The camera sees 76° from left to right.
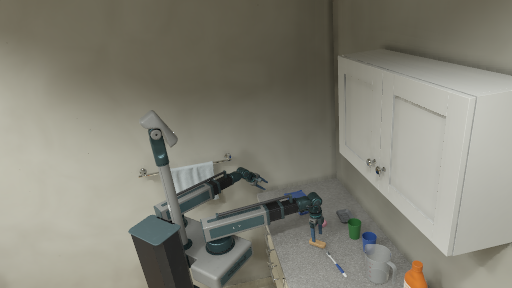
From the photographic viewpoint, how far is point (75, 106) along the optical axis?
1.965 metres

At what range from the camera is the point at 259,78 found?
209.7cm

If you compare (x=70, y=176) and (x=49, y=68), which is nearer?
(x=49, y=68)

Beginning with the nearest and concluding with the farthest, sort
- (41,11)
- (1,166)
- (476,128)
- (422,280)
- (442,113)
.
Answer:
(476,128) < (442,113) < (422,280) < (41,11) < (1,166)

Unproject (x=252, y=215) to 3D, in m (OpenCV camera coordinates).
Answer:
(-0.017, 0.345, 1.584)

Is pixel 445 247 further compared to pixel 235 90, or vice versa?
pixel 235 90

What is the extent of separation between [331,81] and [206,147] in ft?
3.107

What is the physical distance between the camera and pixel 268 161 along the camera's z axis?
233.3 centimetres

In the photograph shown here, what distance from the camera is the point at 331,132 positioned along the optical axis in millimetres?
2334

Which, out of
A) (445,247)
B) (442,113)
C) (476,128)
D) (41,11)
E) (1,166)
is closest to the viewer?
(476,128)

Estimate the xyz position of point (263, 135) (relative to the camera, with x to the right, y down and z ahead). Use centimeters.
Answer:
(5.1, -5.8, 225.1)

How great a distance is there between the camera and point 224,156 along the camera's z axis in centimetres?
225.1

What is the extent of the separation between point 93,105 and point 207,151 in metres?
0.752

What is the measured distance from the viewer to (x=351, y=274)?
1618 mm

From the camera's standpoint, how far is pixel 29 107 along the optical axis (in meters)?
1.923

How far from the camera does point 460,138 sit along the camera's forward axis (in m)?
0.848

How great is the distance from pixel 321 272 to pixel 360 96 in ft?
2.941

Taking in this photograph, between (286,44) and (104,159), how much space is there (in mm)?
1375

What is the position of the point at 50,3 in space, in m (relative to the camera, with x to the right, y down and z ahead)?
(-1.095, -0.749, 1.748)

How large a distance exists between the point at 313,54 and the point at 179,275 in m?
1.503

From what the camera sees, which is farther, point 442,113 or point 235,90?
point 235,90

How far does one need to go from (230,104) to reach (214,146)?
31.0cm

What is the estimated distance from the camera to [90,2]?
1778mm
